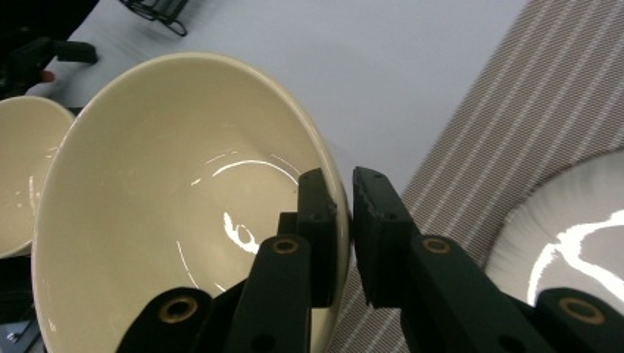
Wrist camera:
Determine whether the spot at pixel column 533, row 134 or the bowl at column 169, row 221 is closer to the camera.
bowl at column 169, row 221

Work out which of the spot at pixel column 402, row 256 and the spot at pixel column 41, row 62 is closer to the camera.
spot at pixel column 402, row 256

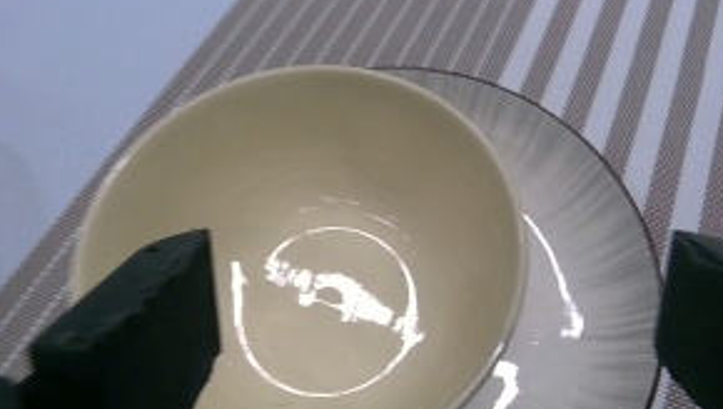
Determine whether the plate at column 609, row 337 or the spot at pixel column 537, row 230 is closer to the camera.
plate at column 609, row 337

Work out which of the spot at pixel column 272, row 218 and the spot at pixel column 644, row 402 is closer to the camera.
spot at pixel column 644, row 402

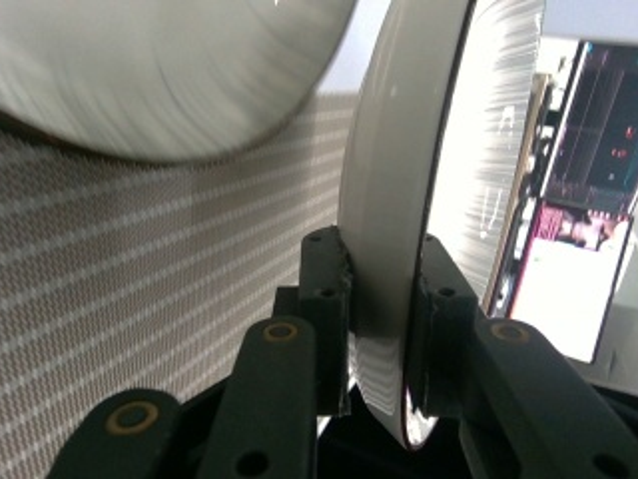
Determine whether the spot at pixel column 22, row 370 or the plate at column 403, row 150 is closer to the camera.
plate at column 403, row 150

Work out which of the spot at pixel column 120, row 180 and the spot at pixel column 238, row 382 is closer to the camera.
spot at pixel column 238, row 382

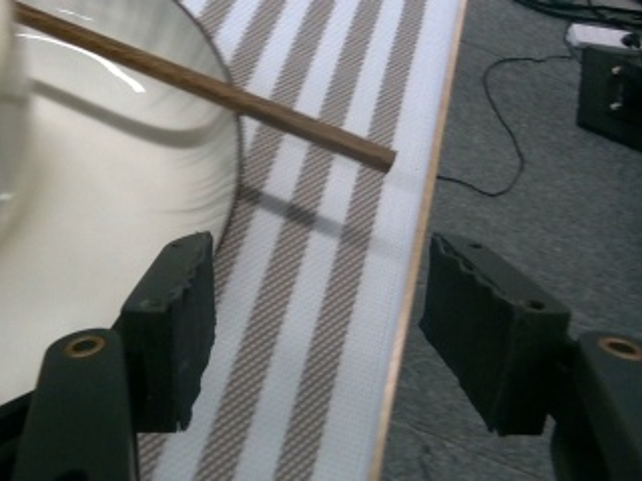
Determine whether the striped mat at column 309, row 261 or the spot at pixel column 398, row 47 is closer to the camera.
striped mat at column 309, row 261

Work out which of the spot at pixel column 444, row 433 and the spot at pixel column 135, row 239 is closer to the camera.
spot at pixel column 135, row 239

